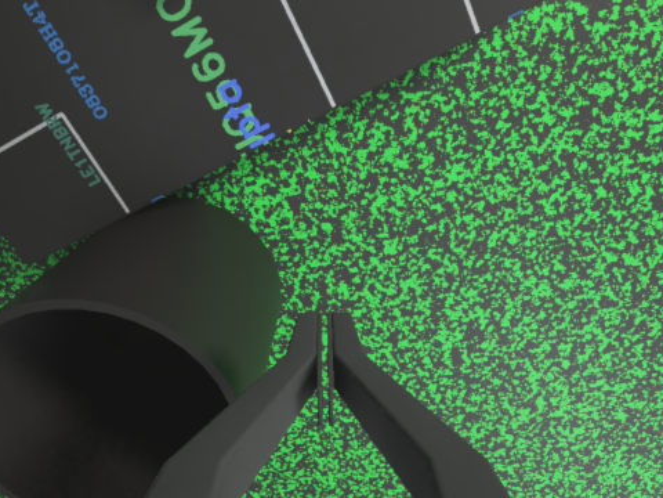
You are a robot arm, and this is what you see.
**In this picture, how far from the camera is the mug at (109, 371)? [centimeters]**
22 cm.

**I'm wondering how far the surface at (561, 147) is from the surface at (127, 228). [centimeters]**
17 cm.

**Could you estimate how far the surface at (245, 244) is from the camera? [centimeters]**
20 cm.

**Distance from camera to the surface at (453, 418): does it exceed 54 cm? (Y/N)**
N.

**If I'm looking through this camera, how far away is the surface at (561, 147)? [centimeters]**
20 cm.

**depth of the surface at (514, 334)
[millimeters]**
236 mm.

